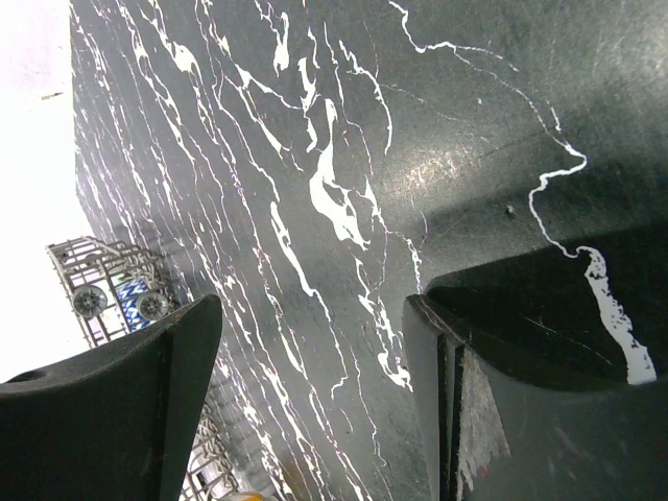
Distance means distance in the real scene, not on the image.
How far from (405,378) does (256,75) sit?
0.148 metres

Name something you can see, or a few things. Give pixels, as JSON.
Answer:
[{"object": "rack", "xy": [110, 287]}]

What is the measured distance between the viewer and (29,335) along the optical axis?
81.7 cm

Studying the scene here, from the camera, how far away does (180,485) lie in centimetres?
10.9

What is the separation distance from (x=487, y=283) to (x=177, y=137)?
24.1cm

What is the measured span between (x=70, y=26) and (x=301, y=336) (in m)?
0.409

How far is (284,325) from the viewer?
0.256m

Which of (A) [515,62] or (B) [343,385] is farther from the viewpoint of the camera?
(B) [343,385]

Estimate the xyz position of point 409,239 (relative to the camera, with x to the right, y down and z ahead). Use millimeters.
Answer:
(26, -5, 143)

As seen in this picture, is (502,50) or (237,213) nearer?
(502,50)

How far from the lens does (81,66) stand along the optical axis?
1.414ft

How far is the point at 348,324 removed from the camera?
0.644 ft

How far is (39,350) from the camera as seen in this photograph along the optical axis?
82.3 cm

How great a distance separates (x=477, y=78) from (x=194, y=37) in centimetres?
17.0

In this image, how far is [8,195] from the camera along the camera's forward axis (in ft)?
2.682

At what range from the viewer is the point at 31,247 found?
2.723 ft

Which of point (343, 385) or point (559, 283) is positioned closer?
point (559, 283)

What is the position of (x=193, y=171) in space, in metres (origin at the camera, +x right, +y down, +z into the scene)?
(-0.098, -0.057, 0.285)
